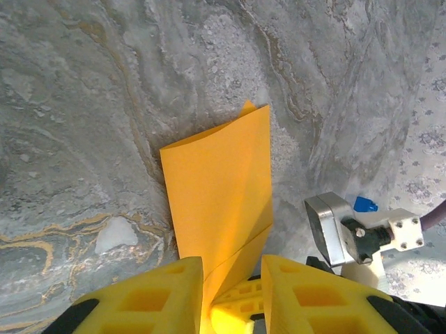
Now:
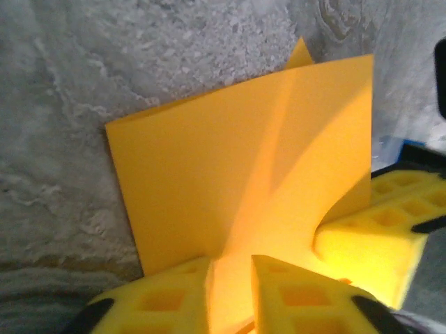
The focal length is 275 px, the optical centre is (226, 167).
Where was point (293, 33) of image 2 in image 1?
[273, 113]
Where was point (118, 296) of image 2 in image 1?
on the gripper
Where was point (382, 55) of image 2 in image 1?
[328, 132]
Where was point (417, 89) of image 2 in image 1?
[364, 161]
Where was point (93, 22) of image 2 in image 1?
[209, 101]
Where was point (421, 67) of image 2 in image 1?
[365, 147]
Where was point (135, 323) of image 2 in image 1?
on the gripper
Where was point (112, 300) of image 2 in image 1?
on the gripper
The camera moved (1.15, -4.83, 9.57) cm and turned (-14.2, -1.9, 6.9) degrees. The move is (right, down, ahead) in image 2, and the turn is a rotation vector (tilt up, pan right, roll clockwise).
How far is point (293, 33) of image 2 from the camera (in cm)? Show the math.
In image 1: (273, 113)
Lens distortion: small
With the camera's turn undone = (273, 113) rotated by (14.2, 1.9, -6.9) degrees = (275, 30)
Disparity in x = 275 - 293 = -18 px
Pixels from centre = 275 - 226 = 49 px
Depth = (focal length · move right - pixels from centre · move ahead) / disparity = (275 · 1.15 - 49 · 9.57) / (-18) = (316.25 - 468.93) / (-18) = -152.68 / (-18) = 8.5 cm
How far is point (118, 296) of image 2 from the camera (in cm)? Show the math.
In image 1: it moves with the camera, so can't triangulate
Depth ≈ 6.5 cm
